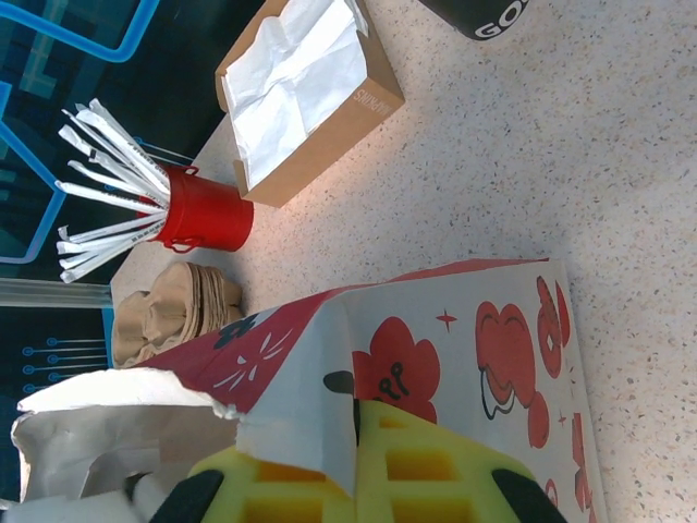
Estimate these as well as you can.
farther of the point at (96, 17) and the point at (366, 268): The point at (96, 17).
dist the point at (416, 459) to the napkin box at (316, 98): 41.9 centimetres.
the point at (228, 107) vs the napkin box at (316, 98) nearer: The napkin box at (316, 98).
distance from camera to the point at (188, 106): 64.1 centimetres.
the point at (337, 118) z distance from camera: 41.4 centimetres.
straight-line distance the point at (366, 268) to the point at (96, 17): 44.2 centimetres.
